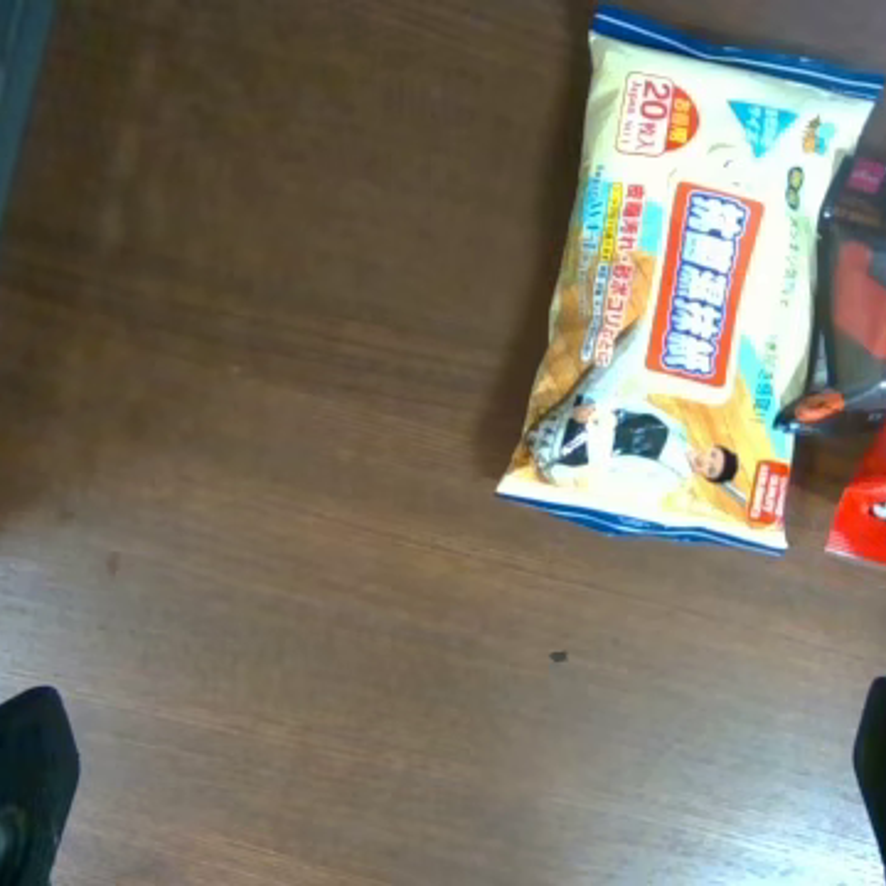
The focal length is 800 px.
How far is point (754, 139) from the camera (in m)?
0.35
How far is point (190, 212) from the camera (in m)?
0.38
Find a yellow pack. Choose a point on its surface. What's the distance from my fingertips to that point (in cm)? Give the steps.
Where the fingertips would meet: pixel (465, 728), depth ~ 9.5 cm
Yellow pack: pixel (724, 124), depth ~ 35.1 cm
Ahead = object depth - fingertip depth = 35.1 - 9.5 = 25.6 cm
Right of the fingertips ~ 11.2 cm
Down from the fingertips ~ -17.6 cm
Distance = sqrt(ahead**2 + right**2 + down**2) = sqrt(25.6**2 + 11.2**2 + (-17.6)**2) = 33.0 cm
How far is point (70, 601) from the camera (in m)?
0.38
